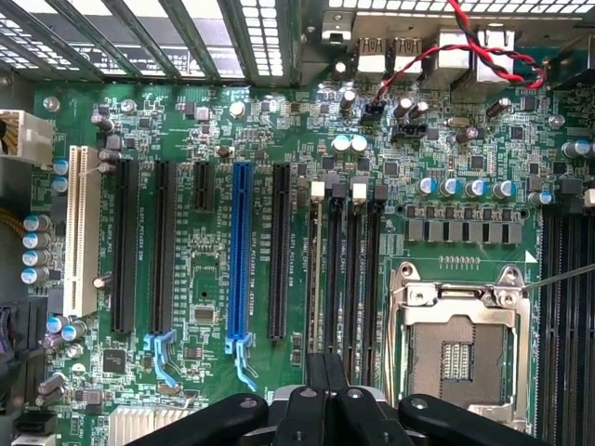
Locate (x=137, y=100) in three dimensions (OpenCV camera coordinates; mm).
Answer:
(-86, -69, 197)

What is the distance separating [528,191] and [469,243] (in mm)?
43

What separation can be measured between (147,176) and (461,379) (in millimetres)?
200

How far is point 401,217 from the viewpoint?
0.196 meters

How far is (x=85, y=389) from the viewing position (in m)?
0.195

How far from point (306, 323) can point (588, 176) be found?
0.562 ft

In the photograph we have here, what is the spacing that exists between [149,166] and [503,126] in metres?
0.192

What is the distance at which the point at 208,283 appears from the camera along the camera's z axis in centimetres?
19.6

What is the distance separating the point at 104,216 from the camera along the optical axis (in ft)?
0.639

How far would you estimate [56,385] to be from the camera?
0.191 m

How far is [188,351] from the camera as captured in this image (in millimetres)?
195

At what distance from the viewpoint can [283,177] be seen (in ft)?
0.623

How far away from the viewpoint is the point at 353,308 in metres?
0.194

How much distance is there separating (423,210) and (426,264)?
0.029 meters

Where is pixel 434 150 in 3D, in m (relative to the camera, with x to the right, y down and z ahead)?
(0.074, -0.042, 0.196)

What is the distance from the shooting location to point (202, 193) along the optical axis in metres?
0.189

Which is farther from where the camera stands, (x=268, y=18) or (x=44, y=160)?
(x=44, y=160)

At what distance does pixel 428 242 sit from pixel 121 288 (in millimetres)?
164

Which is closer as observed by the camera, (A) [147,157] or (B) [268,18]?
(B) [268,18]

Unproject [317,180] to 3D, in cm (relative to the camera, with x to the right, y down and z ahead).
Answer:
(1.1, -2.5, 19.6)

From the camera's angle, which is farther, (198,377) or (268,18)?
(198,377)
